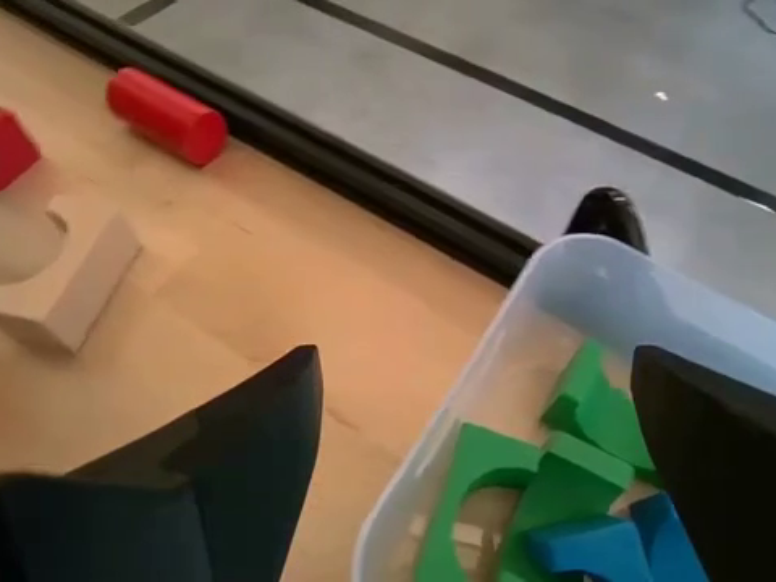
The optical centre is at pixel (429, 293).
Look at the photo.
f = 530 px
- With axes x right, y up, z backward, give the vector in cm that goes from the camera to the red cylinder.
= (-12.9, 8.7, -27.2)
